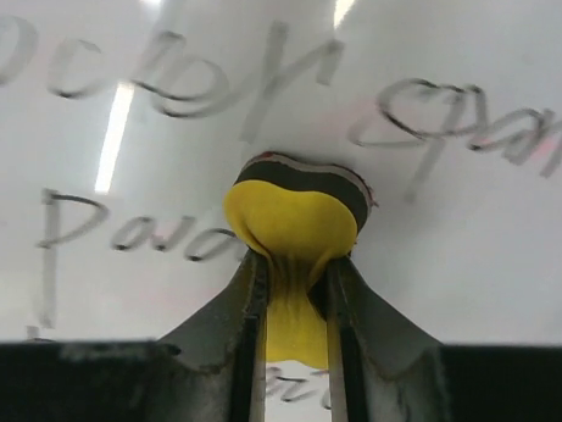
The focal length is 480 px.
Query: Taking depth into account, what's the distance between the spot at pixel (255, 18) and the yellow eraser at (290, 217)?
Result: Straight line: 0.049 meters.
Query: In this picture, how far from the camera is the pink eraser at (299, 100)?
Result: I can't answer that: there isn't a pink eraser in the photo.
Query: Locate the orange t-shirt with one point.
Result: There isn't an orange t-shirt in this view.
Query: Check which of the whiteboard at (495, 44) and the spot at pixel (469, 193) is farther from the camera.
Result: I'd go with the spot at pixel (469, 193).
